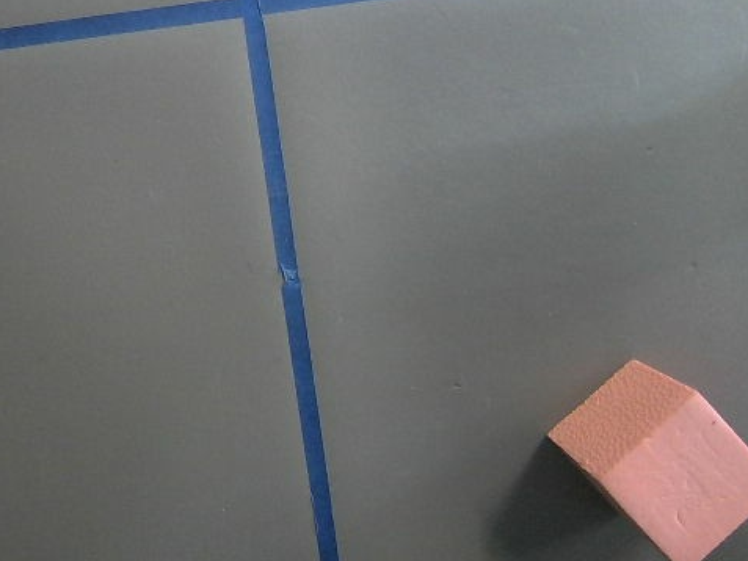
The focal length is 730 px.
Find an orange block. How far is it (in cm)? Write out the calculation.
Position in the image: (646, 437)
Edges: (618, 505), (715, 411)
Size in pixels = sqrt((715 - 618)^2 + (505 - 411)^2) = 135 px
Real size: about 5.9 cm
Depth = focal length * real size / size in pixels = 730 * 5.9 / 135 = 31.9 cm
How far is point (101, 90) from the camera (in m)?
0.35
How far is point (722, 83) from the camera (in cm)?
36.5
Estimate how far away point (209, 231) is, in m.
0.36
